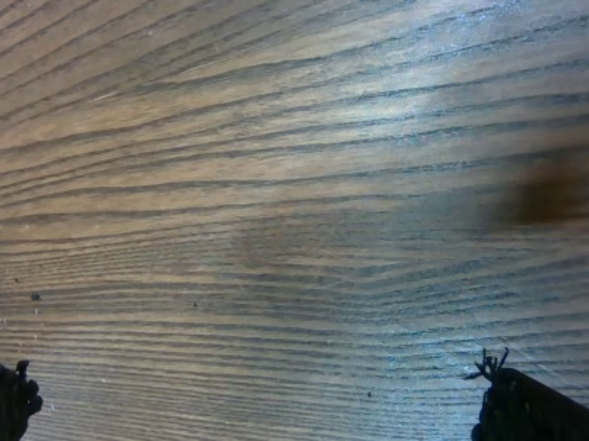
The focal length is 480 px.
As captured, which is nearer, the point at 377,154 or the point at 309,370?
the point at 377,154

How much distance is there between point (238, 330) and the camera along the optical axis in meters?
0.173

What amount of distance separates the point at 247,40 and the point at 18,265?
149mm

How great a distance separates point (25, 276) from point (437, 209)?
181 mm

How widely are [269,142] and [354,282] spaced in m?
0.052

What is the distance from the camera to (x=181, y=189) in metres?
0.168

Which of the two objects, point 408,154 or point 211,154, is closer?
point 408,154

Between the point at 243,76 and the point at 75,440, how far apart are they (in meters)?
0.192

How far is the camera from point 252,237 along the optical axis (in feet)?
0.533

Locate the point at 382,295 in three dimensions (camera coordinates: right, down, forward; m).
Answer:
(0.027, 0.024, 0.151)

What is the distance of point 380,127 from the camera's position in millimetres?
139

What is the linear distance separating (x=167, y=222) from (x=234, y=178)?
3.4 centimetres

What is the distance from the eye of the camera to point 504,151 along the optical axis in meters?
0.130

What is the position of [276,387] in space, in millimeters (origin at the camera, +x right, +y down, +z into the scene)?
(-7, 61, 173)

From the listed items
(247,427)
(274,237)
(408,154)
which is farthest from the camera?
(247,427)

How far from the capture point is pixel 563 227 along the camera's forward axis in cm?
13.0

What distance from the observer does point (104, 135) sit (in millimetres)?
174

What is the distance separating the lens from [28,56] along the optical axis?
0.178 m

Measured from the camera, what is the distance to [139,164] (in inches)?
6.76

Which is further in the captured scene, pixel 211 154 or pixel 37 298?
pixel 37 298

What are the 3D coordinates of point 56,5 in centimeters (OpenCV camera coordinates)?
(-8.8, -8.0, 16.8)

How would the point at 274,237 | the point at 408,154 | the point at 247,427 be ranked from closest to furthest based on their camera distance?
the point at 408,154
the point at 274,237
the point at 247,427
